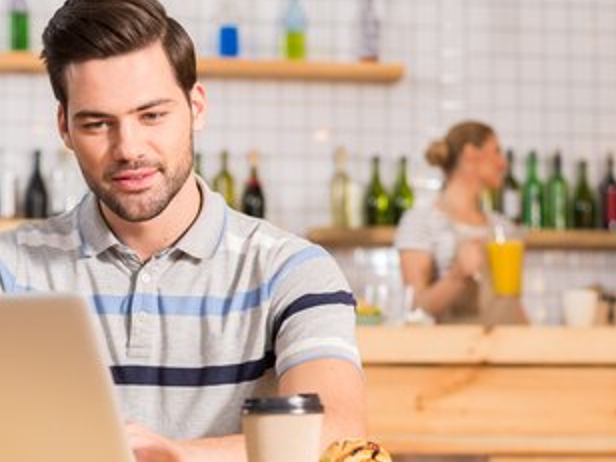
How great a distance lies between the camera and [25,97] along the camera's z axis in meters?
5.23

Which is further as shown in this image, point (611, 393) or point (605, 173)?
point (605, 173)

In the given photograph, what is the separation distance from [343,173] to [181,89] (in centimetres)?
353

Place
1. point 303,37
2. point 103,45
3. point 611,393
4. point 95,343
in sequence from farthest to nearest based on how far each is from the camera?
point 303,37
point 611,393
point 103,45
point 95,343

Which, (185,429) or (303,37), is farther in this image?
(303,37)

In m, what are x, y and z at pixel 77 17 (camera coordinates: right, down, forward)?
(-0.25, -0.23, 1.71)

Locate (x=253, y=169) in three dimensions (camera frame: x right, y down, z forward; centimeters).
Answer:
(-18, -21, 522)

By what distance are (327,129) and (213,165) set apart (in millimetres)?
412

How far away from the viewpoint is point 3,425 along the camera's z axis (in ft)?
3.84

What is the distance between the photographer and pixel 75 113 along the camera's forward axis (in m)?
1.72

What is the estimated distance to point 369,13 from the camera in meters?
5.33

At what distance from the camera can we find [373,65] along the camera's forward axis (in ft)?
17.1

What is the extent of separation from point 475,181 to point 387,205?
0.59 m

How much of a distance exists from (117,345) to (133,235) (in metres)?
0.14

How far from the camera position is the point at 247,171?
5284 millimetres

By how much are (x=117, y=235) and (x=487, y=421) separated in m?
1.43

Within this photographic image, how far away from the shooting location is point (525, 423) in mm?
3100

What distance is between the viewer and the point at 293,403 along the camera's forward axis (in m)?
1.23

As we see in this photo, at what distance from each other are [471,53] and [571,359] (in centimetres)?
247

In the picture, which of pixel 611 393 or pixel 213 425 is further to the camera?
pixel 611 393

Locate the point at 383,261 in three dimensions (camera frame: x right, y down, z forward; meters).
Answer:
(0.26, 0.10, 5.34)

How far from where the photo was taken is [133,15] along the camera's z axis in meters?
1.70

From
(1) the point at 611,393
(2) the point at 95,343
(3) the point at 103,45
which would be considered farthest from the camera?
(1) the point at 611,393
